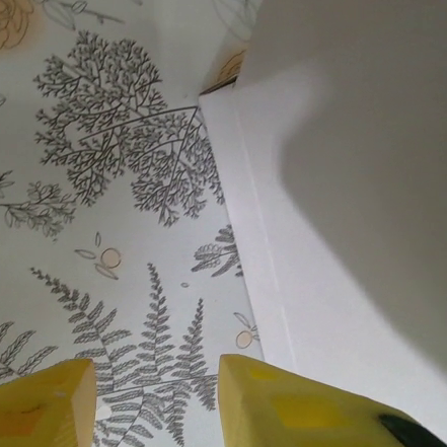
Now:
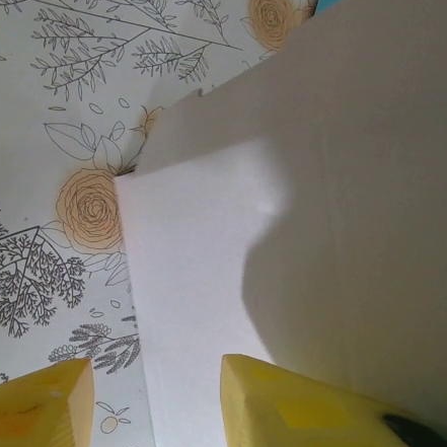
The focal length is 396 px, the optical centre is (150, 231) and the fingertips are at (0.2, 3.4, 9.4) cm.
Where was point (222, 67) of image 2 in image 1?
out of view
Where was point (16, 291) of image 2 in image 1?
[170, 175]
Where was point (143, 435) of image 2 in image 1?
[269, 355]
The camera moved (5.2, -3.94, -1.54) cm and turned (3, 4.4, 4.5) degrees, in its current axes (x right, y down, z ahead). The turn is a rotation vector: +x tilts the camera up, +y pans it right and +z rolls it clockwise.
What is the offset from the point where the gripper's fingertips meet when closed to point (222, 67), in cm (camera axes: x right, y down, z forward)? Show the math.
Match in image 1: out of view, so can't triangulate
Estimated depth ≈ 22.9 cm
Right of the camera = (x - centre x) * depth / focal length = (222 - 150) * 22.9 / 396 = 4.2 cm
Down from the camera = (y - centre y) * depth / focal length = (67 - 231) * 22.9 / 396 = -9.5 cm
From the fingertips = (right, down, depth) - fingertips = (4.2, -9.5, 22.9) - (0.2, 3.4, 9.4) = (4.0, -12.9, 13.5) cm
Between the fingers? no
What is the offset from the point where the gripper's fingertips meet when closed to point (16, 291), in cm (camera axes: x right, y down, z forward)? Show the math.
Match in image 1: (170, 175)
Lens distortion: small
Corrected for the turn = (170, 175) rotated by (-3, -4.4, -4.5) degrees = (136, 196)
Parallax in x = 136 - 16 = 120 px
Pixels from centre = 136 - 150 = -14 px
Depth = (focal length * move right - pixels from centre * move ahead) / parallax = (396 * 5.2 - (-14) * (-1.54)) / 120 = (2059.2 - 21.56) / 120 = 2037.64 / 120 = 17.0 cm
Right of the camera = (x - centre x) * depth / focal length = (16 - 150) * 17.0 / 396 = -5.8 cm
Down from the camera = (y - centre y) * depth / focal length = (291 - 231) * 17.0 / 396 = 2.6 cm
From the fingertips = (right, down, depth) - fingertips = (-5.8, 2.6, 17.0) - (0.2, 3.4, 9.4) = (-6.0, -0.8, 7.6) cm
Between the fingers? no
